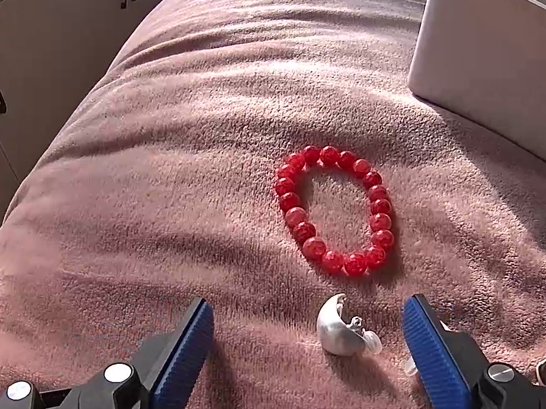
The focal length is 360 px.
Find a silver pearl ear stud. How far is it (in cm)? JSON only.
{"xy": [341, 340], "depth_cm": 12.6}
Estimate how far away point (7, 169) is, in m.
0.558
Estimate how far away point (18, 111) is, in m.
0.565
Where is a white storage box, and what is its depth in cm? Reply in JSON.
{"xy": [511, 54], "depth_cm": 17.7}
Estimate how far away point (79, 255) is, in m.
0.144
